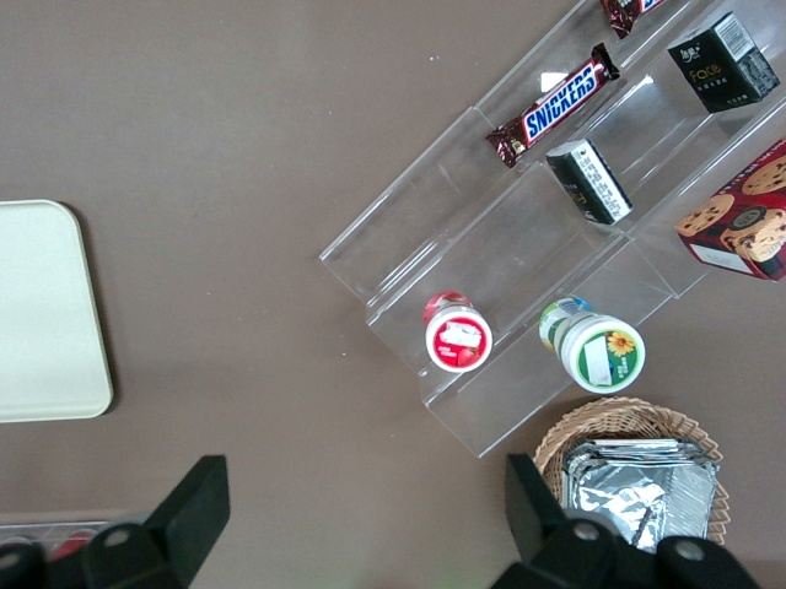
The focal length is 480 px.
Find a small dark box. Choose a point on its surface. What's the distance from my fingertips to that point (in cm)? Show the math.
Where the fingertips would meet: at (369, 457), depth ~ 15.5 cm
Small dark box: at (721, 61), depth ~ 38.0 cm
Ahead = object depth - fingertip depth = 38.0 - 15.5 = 22.5 cm
Right of the fingertips ~ 27.1 cm
Down from the fingertips ~ -24.3 cm
Distance = sqrt(ahead**2 + right**2 + down**2) = sqrt(22.5**2 + 27.1**2 + (-24.3)**2) = 42.8 cm
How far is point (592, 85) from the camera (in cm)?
46.6
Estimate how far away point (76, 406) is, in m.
0.587
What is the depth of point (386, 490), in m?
0.619
